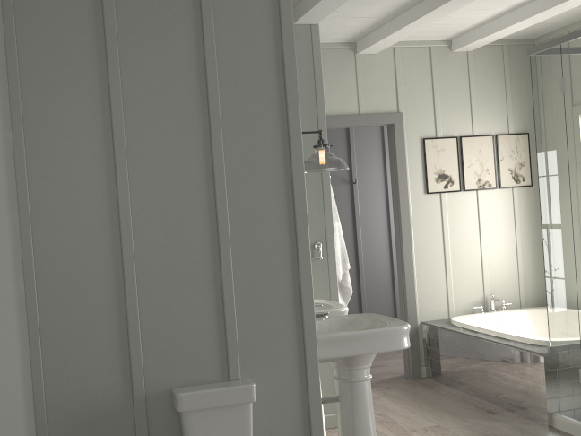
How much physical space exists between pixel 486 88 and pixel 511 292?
5.75 ft

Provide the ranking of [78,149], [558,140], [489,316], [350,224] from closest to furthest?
[78,149]
[558,140]
[489,316]
[350,224]

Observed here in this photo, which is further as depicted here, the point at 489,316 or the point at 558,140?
the point at 489,316

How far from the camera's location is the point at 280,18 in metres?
3.37

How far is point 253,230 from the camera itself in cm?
333

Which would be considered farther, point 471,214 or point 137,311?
point 471,214

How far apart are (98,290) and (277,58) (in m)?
1.22

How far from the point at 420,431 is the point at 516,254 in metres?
2.34

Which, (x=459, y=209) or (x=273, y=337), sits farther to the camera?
(x=459, y=209)

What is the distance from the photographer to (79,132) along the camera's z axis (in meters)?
3.13

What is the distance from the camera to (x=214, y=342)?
328cm

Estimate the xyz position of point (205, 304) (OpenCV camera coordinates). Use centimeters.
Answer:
(-35, 36, 327)

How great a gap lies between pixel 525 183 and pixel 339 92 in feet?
6.00

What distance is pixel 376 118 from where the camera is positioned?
6484mm

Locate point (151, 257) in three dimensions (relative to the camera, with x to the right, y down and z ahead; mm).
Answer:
(-565, 159, 3207)

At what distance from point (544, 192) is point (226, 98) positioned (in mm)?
2486

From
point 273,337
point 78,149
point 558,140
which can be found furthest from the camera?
point 558,140

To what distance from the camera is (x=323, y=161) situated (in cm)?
345

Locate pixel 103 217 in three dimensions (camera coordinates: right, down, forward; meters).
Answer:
(-0.75, 0.00, 3.15)

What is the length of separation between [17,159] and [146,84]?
59 centimetres

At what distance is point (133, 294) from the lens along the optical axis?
317 centimetres

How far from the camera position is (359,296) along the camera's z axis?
7858 mm

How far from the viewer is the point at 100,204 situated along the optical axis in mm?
3151
